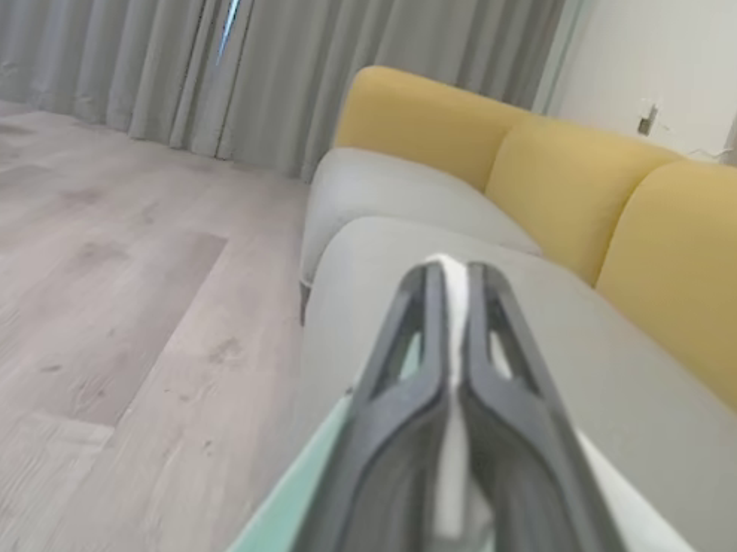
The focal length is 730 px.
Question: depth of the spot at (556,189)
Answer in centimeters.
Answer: Approximately 196.4 centimeters.

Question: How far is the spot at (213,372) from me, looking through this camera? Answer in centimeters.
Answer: Approximately 142.5 centimeters.

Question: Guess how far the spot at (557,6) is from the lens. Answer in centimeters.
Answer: Approximately 341.7 centimeters.

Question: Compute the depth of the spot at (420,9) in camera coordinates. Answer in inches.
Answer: Approximately 133.0 inches.

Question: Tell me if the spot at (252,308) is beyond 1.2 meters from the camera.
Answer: Yes.

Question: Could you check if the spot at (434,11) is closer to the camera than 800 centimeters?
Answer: Yes.

